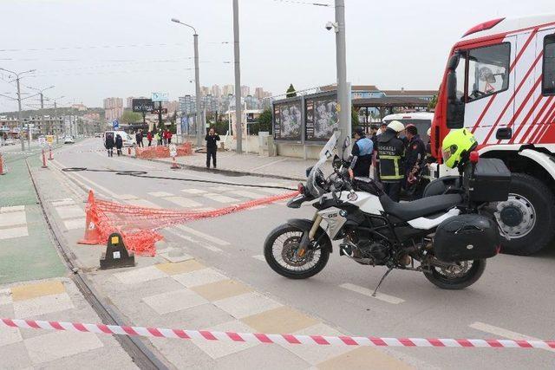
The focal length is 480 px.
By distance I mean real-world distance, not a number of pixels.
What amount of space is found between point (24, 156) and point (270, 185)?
99.7 ft

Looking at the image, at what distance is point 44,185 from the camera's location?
1498 centimetres

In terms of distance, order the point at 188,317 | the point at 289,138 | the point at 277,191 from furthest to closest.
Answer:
the point at 289,138, the point at 277,191, the point at 188,317

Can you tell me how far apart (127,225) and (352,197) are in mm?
4854

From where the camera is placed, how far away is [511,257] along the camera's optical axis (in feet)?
20.0

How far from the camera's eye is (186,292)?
200 inches

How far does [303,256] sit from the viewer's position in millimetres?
5316

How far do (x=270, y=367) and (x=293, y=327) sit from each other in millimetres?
700

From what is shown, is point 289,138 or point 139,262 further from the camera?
point 289,138

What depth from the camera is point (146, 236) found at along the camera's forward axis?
23.7 ft

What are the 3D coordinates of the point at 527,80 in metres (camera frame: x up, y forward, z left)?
(1.32, 6.05, -3.14)

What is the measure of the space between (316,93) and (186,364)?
1772cm

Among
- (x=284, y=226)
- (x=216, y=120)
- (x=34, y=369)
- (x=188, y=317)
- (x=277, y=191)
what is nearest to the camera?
(x=34, y=369)

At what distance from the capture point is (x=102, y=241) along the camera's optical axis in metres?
7.23

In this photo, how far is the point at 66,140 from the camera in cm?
7956

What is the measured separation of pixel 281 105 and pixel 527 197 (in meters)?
18.0

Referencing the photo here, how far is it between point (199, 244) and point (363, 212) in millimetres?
3142

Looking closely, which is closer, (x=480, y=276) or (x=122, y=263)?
(x=480, y=276)

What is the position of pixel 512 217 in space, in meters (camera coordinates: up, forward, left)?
(-0.42, 6.14, -2.98)

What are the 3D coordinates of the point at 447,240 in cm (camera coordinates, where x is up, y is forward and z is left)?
(-50, 436, -154)

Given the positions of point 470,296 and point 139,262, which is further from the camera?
point 139,262

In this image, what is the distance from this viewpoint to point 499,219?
20.5 ft

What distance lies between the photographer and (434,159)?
7.97 meters
